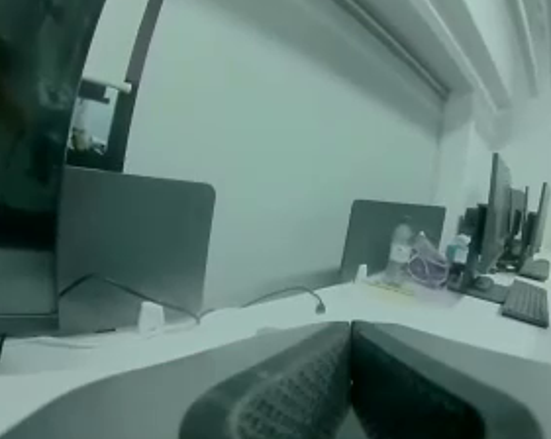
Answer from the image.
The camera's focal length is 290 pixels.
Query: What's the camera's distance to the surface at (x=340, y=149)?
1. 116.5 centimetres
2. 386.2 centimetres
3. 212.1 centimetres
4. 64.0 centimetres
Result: 1
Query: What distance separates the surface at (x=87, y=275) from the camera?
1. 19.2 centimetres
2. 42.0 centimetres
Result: 2
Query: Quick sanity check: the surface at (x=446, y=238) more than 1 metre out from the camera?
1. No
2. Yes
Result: 2
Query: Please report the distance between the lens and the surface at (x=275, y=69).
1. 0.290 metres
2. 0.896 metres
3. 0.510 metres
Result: 2
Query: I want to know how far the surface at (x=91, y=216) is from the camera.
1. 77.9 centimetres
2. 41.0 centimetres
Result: 2
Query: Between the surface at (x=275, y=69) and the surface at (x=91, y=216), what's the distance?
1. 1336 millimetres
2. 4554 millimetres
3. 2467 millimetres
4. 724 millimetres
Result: 4
